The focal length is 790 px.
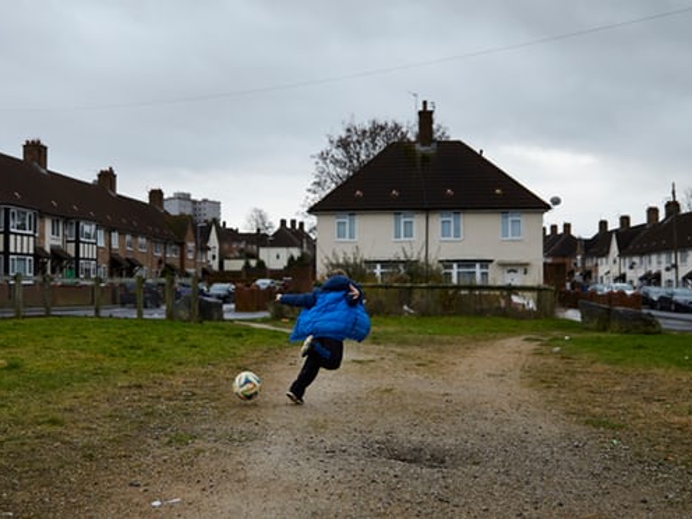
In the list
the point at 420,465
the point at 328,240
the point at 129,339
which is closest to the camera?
the point at 420,465

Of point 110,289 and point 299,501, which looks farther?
point 110,289

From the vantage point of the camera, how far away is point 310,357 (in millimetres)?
8869

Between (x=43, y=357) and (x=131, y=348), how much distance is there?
2.23m

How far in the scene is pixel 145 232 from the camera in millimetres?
69595

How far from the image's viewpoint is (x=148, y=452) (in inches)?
249

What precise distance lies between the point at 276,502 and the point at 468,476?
1.49 m

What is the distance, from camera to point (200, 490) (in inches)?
206

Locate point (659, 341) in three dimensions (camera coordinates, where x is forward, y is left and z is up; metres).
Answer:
(18.77, -7.45, -1.94)

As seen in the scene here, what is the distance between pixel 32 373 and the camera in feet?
33.8

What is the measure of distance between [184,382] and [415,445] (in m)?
4.54

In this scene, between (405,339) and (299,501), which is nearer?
(299,501)

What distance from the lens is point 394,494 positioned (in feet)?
16.9

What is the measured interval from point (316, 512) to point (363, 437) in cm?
230

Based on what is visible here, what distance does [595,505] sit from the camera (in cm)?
502

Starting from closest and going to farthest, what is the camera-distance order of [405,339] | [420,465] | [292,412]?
[420,465] → [292,412] → [405,339]

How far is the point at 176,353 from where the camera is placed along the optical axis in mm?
13594

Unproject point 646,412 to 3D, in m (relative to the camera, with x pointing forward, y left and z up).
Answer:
(8.60, -3.28, -1.66)

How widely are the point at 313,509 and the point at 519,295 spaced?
23.6m

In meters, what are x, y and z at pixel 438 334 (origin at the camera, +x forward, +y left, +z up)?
(21.56, -2.53, -2.04)

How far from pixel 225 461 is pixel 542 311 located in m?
22.8

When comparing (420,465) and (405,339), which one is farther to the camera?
(405,339)

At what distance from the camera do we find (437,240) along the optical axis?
1783 inches
